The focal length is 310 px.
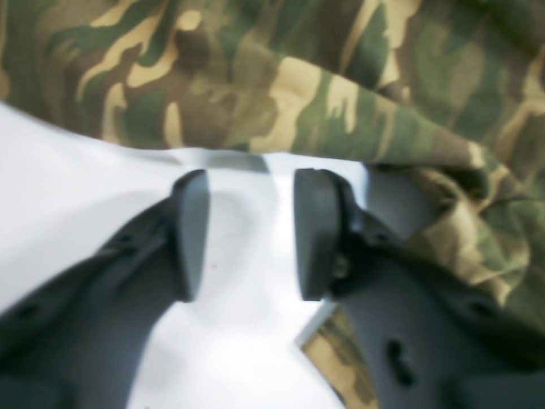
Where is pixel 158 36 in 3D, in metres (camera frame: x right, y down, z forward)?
(-0.049, -0.072, 0.129)

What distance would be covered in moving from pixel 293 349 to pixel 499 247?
9.9 cm

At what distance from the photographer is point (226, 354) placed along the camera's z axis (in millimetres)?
136

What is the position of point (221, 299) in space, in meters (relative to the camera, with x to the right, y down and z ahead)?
(-0.023, 0.043, 0.139)

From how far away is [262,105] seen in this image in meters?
0.13

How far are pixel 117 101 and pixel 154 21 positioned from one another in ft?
0.12

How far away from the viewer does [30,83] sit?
0.420 feet

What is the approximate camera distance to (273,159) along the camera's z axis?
0.15 meters

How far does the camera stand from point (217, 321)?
0.451 feet

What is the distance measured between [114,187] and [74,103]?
3.9cm

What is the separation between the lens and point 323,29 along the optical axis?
136mm

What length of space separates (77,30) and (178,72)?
4.5 centimetres

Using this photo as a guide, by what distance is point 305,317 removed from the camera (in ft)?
0.48

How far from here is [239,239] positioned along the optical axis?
5.67 inches

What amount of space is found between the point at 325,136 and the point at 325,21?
0.05 metres

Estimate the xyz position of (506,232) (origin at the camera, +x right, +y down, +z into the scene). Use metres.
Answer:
(0.104, 0.012, 0.140)

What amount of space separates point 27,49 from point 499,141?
220mm

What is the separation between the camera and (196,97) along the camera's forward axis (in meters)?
0.13
